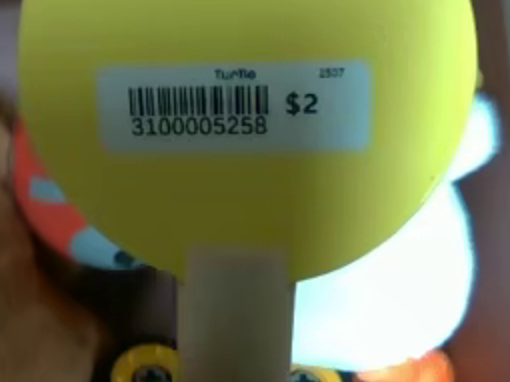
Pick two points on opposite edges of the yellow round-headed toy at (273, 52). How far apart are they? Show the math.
Real size ~ 5.6 cm
Edges: (21, 52), (477, 52)
Apparent size = 477 - 21 = 456 px
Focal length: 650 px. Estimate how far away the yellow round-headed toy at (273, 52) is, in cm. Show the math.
Depth = focal length * real size / apparent size = 650 * 5.6 / 456 = 8.0 cm
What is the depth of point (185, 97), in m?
0.078
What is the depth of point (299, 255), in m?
0.082
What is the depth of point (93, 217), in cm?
8.3
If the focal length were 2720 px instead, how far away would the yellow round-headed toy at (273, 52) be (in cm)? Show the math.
Depth = focal length * real size / apparent size = 2720 * 5.6 / 456 = 33.4 cm
